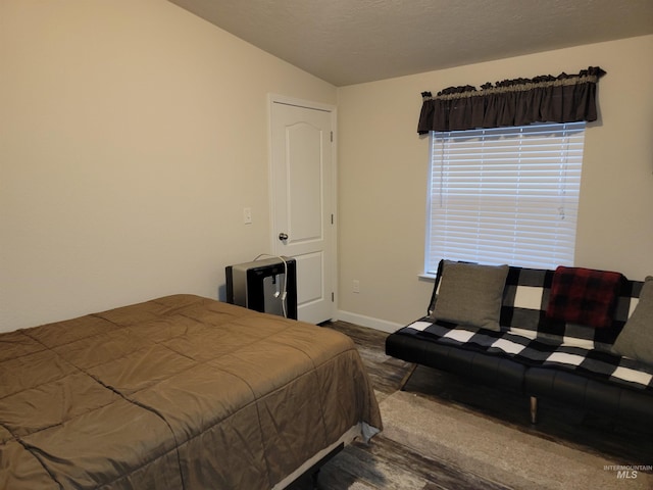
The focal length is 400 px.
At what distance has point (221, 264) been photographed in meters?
3.09

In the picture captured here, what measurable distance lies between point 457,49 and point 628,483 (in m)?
2.75

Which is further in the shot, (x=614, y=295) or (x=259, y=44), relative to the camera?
(x=259, y=44)

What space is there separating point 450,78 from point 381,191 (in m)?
1.11

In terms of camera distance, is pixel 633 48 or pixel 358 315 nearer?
pixel 633 48

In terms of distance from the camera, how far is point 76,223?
2.26 m

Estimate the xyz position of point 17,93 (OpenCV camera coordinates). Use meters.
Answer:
(-1.56, -0.76, 2.02)

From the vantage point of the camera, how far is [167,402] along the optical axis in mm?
1303

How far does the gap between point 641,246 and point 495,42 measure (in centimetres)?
164

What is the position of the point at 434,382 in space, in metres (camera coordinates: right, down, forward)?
(0.77, 0.99, 2.88)

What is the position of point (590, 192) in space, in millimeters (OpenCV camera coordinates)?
(1799, -359, 2729)

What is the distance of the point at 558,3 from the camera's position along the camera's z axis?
219 cm

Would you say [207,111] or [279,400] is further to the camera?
[207,111]

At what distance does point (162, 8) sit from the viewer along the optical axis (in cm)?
256

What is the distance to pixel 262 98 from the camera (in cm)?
324

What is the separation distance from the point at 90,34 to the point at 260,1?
3.28 ft

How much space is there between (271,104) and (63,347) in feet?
7.65

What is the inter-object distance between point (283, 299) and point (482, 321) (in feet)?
4.82

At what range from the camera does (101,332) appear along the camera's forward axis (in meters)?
1.99

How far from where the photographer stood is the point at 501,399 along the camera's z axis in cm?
264

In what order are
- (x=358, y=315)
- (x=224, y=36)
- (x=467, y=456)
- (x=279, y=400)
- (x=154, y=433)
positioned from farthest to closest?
(x=358, y=315)
(x=224, y=36)
(x=467, y=456)
(x=279, y=400)
(x=154, y=433)

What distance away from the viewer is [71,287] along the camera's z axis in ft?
7.45

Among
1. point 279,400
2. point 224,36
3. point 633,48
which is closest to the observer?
point 279,400
